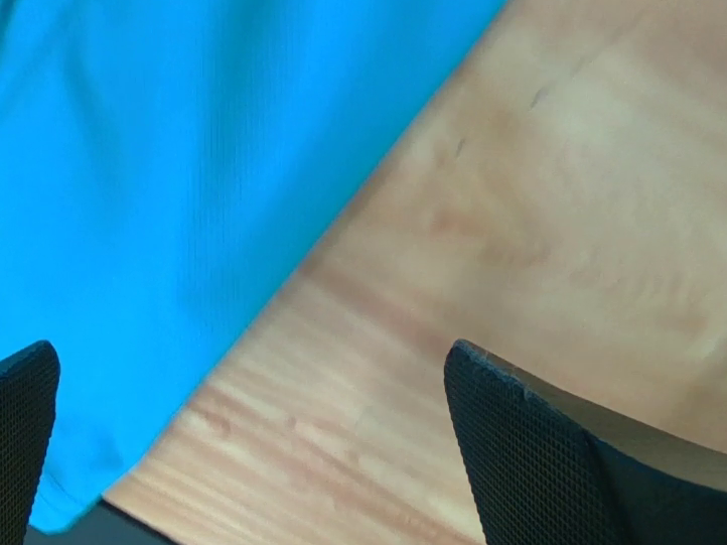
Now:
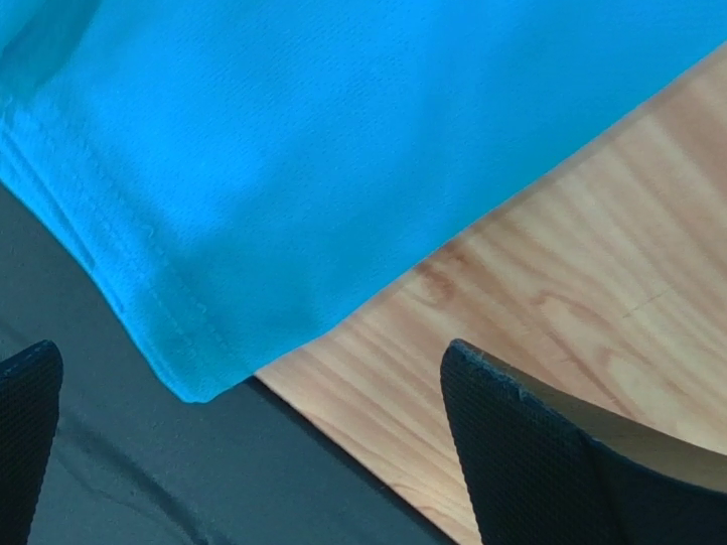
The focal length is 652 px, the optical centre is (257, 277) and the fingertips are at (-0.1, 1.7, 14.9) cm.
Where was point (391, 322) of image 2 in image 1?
[194, 453]
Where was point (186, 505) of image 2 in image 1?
out of view
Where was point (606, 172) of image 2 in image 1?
[297, 323]
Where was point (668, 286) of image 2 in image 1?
[375, 399]
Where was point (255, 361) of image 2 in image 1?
[85, 495]
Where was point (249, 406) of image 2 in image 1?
[110, 525]
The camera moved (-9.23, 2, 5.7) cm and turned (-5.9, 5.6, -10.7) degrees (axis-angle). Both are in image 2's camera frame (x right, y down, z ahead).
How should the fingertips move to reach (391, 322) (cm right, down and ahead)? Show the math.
Same point in image 1: (194, 453)
Lens distortion: small
With the camera's turn undone = (194, 453) rotated by (5.9, -5.6, 10.7) degrees = (106, 365)
Shift in x = 106 - 391 = -285 px
Pixels from centre = 106 - 257 = -151 px
Depth = (focal length * move right - pixels from centre * move ahead) / shift = (652 * (-9.23) - (-151) * 5.7) / (-285) = (-6017.96 - (-860.7)) / (-285) = -5157.26 / (-285) = 18.1 cm
Right of the camera = (x - centre x) * depth / focal length = (391 - 257) * 18.1 / 652 = 3.7 cm
Down from the camera = (y - centre y) * depth / focal length = (322 - 277) * 18.1 / 652 = 1.2 cm
Offset = (right, down, depth) - fingertips = (3.7, 1.2, 18.1) - (-0.1, 1.7, 14.9) = (3.8, -0.5, 3.2) cm
If I closed now, would that point be between the fingertips? no
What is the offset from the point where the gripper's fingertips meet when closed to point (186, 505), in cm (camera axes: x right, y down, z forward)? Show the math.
Same point in image 1: out of view, so can't triangulate
Depth ~ 21.6 cm
Right of the camera = (x - centre x) * depth / focal length = (186 - 257) * 21.6 / 652 = -2.4 cm
Down from the camera = (y - centre y) * depth / focal length = (505 - 277) * 21.6 / 652 = 7.6 cm
Offset = (right, down, depth) - fingertips = (-2.4, 7.6, 21.6) - (-0.1, 1.7, 14.9) = (-2.3, 5.9, 6.7) cm
If I closed now, would that point be between the fingertips? no
